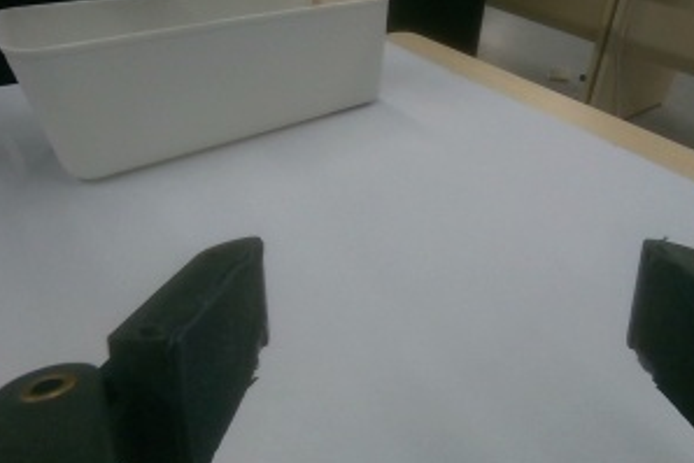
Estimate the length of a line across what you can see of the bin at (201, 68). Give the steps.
Real size ≈ 25.4 cm
Edge pixels: (29, 97), (383, 37)
Apparent size = sqrt((383 - 29)^2 + (97 - 37)^2) = 359 px
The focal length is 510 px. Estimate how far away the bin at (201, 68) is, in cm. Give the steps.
Distance = focal length * real size / apparent size = 510 * 25.4 / 359 = 36.1 cm
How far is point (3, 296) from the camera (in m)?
0.263
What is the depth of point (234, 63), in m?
0.359
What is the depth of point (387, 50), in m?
0.577
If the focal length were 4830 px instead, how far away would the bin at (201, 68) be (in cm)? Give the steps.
Distance = focal length * real size / apparent size = 4830 * 25.4 / 359 = 341.7 cm
